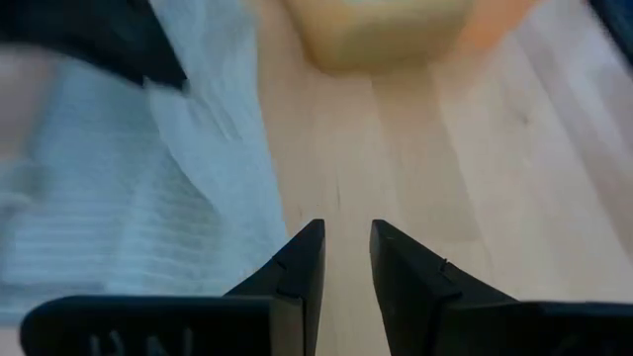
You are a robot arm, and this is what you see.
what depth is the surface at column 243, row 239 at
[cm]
17.5 cm
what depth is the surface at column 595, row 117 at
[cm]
25.2 cm
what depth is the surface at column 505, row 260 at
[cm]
19.0 cm
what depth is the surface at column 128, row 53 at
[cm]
14.6 cm
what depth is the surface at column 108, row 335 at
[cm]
3.5 cm
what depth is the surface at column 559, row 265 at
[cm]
19.2 cm
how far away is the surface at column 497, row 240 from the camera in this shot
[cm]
19.4 cm
